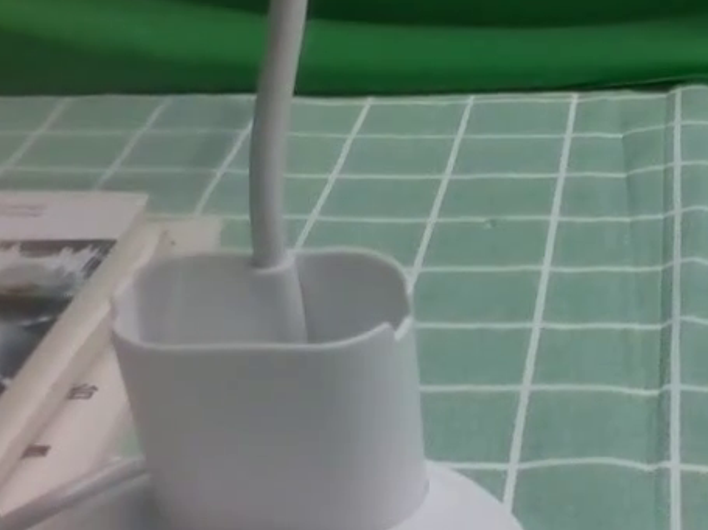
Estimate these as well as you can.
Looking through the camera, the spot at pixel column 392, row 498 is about 345 mm away.
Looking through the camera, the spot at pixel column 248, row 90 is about 693 mm away.
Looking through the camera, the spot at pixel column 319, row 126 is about 649 mm away.
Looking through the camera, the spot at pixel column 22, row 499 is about 415 mm away.
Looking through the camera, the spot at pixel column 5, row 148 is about 653 mm away.
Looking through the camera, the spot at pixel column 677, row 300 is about 489 mm away.
